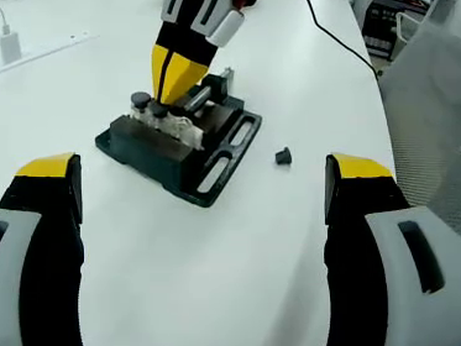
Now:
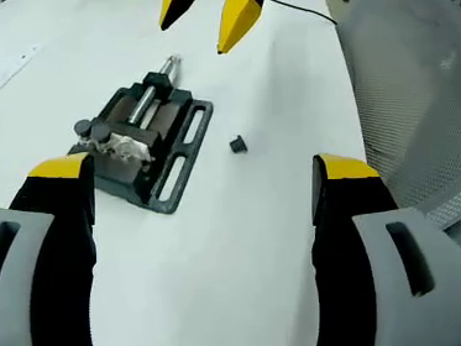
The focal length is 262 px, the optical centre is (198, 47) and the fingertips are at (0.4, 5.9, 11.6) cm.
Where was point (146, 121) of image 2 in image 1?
[198, 115]
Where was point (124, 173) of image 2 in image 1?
[173, 152]
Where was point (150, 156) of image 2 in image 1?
[200, 144]
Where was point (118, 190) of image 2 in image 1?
[159, 171]
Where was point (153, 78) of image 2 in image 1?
[213, 79]
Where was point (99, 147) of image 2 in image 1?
[151, 122]
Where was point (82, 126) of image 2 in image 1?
[140, 97]
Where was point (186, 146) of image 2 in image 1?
[232, 147]
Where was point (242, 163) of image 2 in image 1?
[284, 175]
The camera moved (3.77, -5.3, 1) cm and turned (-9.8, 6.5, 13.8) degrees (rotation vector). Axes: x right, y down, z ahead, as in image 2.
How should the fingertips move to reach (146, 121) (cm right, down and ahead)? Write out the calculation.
Match in image 1: (198, 115)
Lens distortion: small
Corrected for the turn = (198, 115) rotated by (9.8, -6.5, -13.8) degrees = (179, 71)
Disparity in y = 71 - 121 = -50 px
Pixels from centre = 71 - 47 = 24 px
Depth = (focal length × move down - pixels from centre × move ahead) / disparity = (262 × (-5.3) - 24 × 1) / (-50) = (-1388.6 - 24) / (-50) = -1412.6 / (-50) = 28.3 cm
Right of the camera ≈ -5.9 cm
Down from the camera ≈ 8.3 cm
From the fingertips = (right, down, depth) - fingertips = (-5.9, 8.3, 28.3) - (0.4, 5.9, 11.6) = (-6.3, 2.4, 16.7) cm
Is that point where the fingertips would close? no
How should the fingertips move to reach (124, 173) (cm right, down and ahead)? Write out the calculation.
Match in image 1: (173, 152)
Lens distortion: too large to triangulate
Estimated depth ≈ 19.7 cm
Right of the camera ≈ -6.3 cm
Down from the camera ≈ 10.7 cm
From the fingertips = (right, down, depth) - fingertips = (-6.3, 10.7, 19.7) - (0.4, 5.9, 11.6) = (-6.7, 4.8, 8.1) cm
Is that point where the fingertips would close? no
